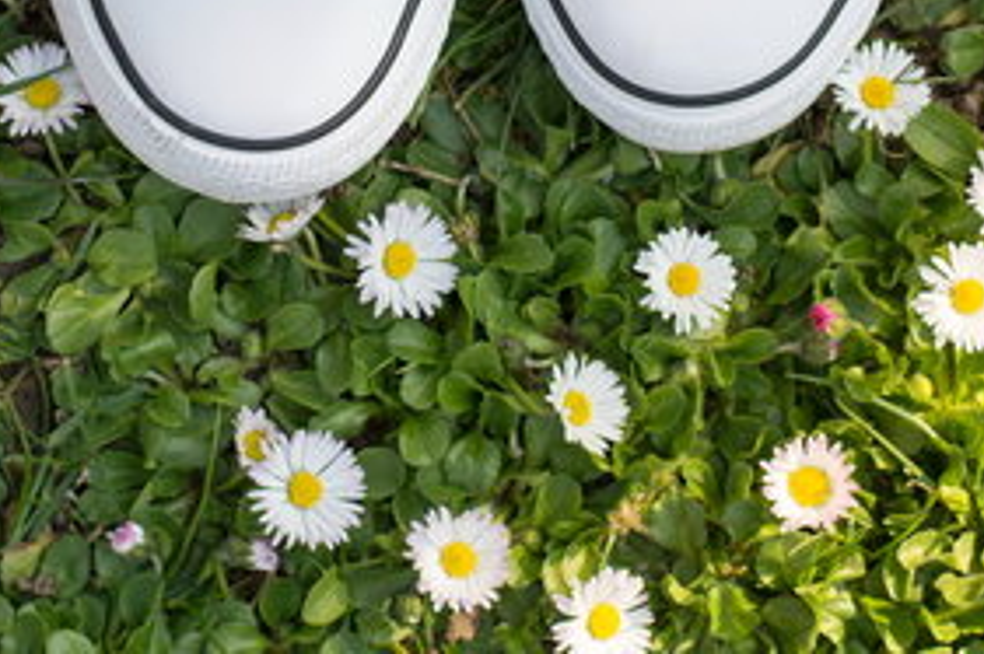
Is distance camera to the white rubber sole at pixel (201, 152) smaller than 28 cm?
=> No.
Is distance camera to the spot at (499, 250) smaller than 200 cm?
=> Yes.
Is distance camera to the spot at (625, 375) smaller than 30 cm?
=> No.
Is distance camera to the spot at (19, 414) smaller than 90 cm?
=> Yes.
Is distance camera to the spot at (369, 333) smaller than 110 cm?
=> Yes.
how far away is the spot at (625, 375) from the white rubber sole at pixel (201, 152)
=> 0.114 m.
